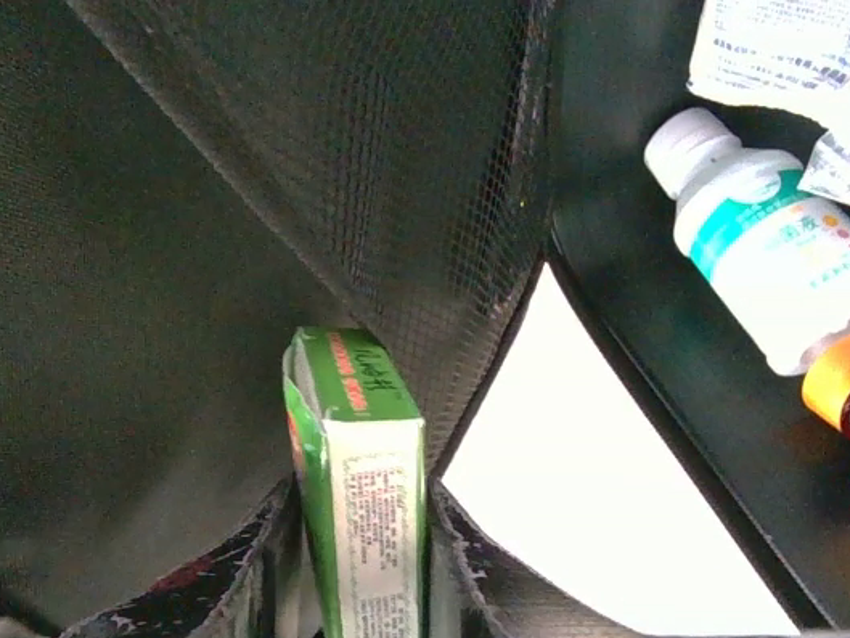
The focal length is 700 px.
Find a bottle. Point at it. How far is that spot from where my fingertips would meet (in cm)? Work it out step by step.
Where the fingertips would meet: at (361, 486), depth ≈ 14.9 cm
Bottle: at (797, 272), depth ≈ 21.3 cm
Forward = object depth - fingertip depth = 21.3 - 14.9 = 6.4 cm
Right of the fingertips ≈ 13.3 cm
Down from the fingertips ≈ -5.7 cm
Straight-line distance = sqrt(forward^2 + right^2 + down^2) = sqrt(6.4^2 + 13.3^2 + (-5.7)^2) = 15.8 cm
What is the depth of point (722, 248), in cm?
23.1
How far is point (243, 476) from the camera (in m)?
0.170
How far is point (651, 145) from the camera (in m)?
0.258
